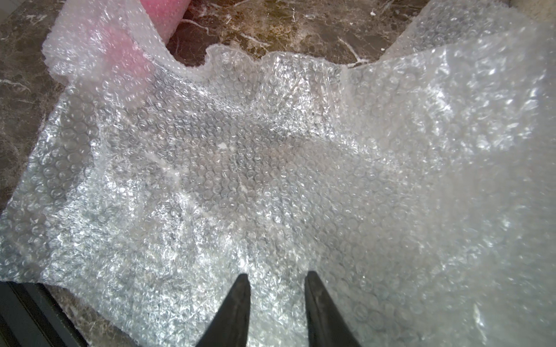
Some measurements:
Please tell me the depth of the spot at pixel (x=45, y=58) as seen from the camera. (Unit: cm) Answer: 19.5 cm.
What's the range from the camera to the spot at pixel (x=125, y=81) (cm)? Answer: 21.3 cm.
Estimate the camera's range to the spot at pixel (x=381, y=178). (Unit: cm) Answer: 17.0 cm.
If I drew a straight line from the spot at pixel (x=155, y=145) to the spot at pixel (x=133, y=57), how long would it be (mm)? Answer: 91 mm.
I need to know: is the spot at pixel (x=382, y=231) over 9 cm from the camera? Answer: Yes.
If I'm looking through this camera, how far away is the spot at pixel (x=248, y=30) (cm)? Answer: 27.2 cm.
